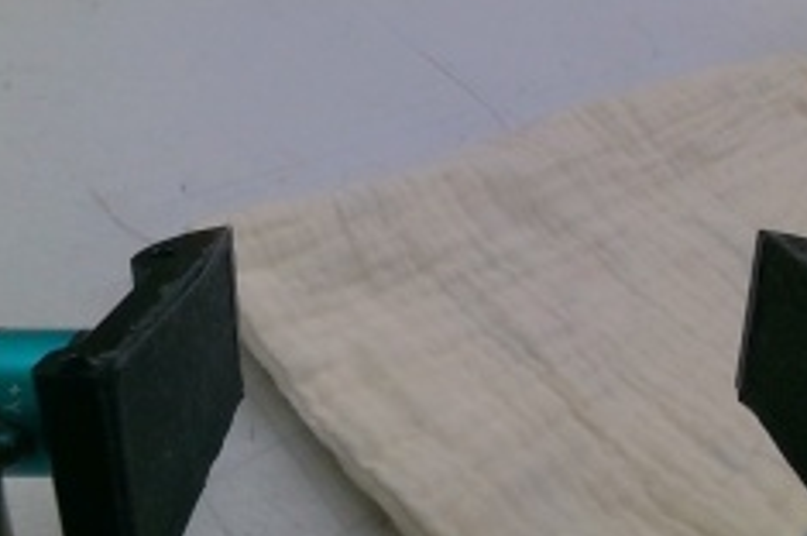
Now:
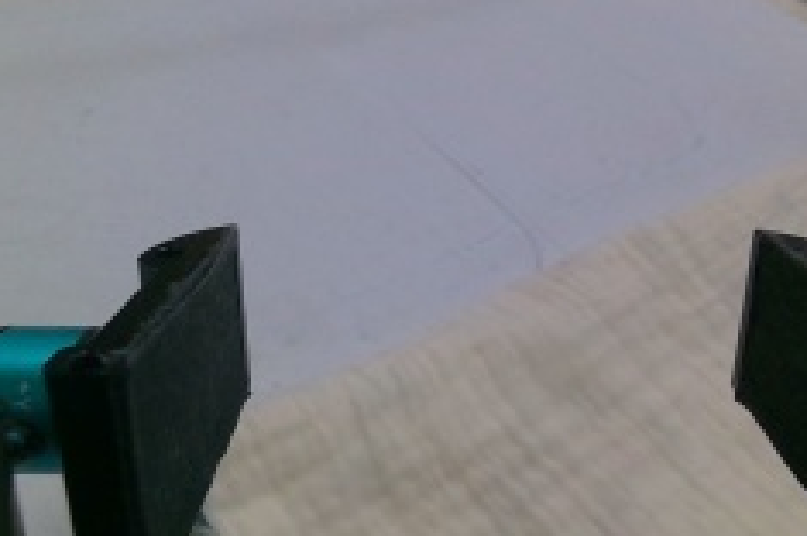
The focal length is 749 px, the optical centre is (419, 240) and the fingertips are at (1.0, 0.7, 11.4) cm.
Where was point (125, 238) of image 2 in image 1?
[130, 102]
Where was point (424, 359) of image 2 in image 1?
[400, 182]
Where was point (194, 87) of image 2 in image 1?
out of view
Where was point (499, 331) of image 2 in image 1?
[465, 165]
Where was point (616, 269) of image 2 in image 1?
[571, 129]
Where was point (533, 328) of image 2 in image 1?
[496, 164]
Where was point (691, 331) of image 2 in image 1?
[638, 182]
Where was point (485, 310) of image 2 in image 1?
[454, 155]
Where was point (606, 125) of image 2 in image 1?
[571, 36]
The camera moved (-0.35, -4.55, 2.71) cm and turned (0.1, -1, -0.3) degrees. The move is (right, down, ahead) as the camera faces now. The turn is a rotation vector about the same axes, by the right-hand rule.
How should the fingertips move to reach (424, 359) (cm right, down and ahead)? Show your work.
In image 1: (400, 182)
Lens distortion: small
Corrected for the turn = (400, 182) rotated by (-0.1, 1, 0.3) degrees = (413, 183)
Shift in y = 183 - 359 = -176 px
Pixels from centre = 183 - 240 = -57 px
Depth = (focal length * move down - pixels from centre * move ahead) / shift = (749 * (-4.55) - (-57) * 2.71) / (-176) = (-3407.95 - (-154.47)) / (-176) = -3253.48 / (-176) = 18.5 cm
Right of the camera = (x - centre x) * depth / focal length = (424 - 419) * 18.5 / 749 = 0.1 cm
Down from the camera = (y - centre y) * depth / focal length = (359 - 240) * 18.5 / 749 = 2.9 cm
From the fingertips = (right, down, depth) - fingertips = (0.1, 2.9, 18.5) - (1.0, 0.7, 11.4) = (-0.9, 2.2, 7.1) cm
If I closed now, would that point be between the fingertips? no
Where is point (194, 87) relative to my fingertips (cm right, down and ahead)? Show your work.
In image 1: out of view, so can't triangulate
Depth: about 27.9 cm
Right of the camera = (x - centre x) * depth / focal length = (194 - 419) * 27.9 / 749 = -8.4 cm
Down from the camera = (y - centre y) * depth / focal length = (87 - 240) * 27.9 / 749 = -5.7 cm
From the fingertips = (right, down, depth) - fingertips = (-8.4, -5.7, 27.9) - (1.0, 0.7, 11.4) = (-9.4, -6.4, 16.5) cm
If I closed now, would that point be between the fingertips? no
